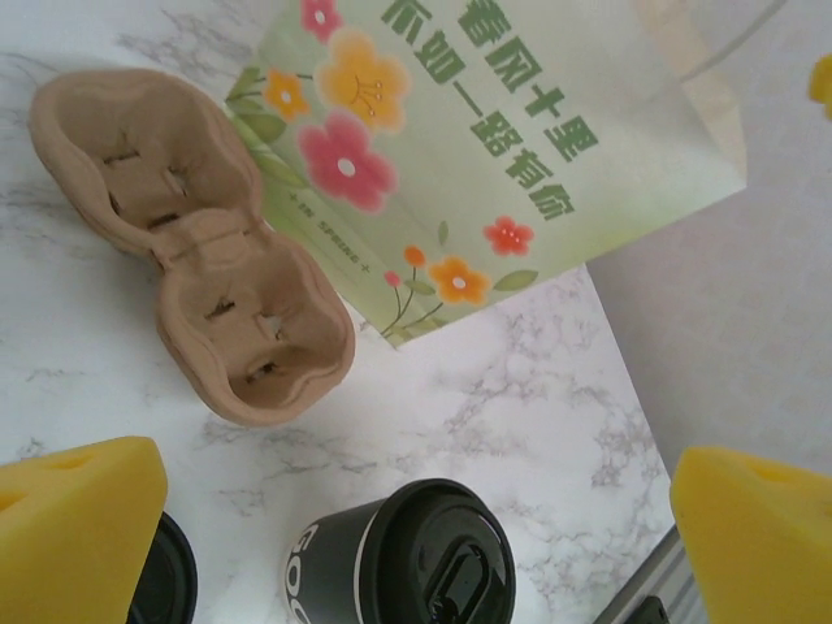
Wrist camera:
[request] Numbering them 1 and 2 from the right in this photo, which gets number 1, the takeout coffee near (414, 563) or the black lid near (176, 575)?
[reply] the takeout coffee
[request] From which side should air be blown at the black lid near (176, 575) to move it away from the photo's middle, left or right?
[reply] right
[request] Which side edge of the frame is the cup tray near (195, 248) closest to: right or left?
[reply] left
